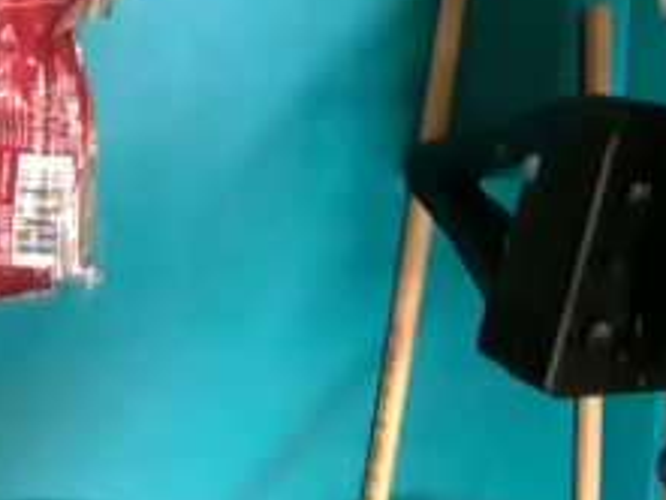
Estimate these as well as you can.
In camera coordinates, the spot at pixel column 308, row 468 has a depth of 34.2 cm.
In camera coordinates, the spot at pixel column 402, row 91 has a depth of 32.9 cm.
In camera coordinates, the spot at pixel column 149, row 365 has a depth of 31.6 cm.
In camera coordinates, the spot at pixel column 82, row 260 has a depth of 28.4 cm.
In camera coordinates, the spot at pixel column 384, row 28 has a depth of 32.3 cm.
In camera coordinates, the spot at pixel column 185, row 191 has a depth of 31.0 cm.
